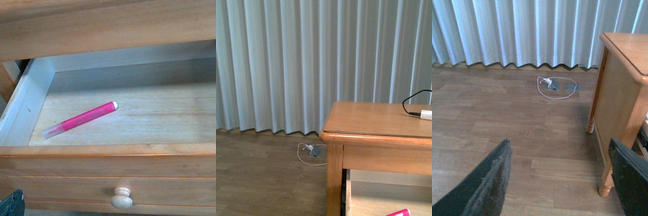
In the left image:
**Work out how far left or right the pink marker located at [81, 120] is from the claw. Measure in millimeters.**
Looks like 45 millimeters to the left.

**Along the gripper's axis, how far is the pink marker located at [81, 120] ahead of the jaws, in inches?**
12.0 inches in the pointing direction.

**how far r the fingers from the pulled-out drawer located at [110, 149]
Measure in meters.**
I'd put it at 0.147 meters.

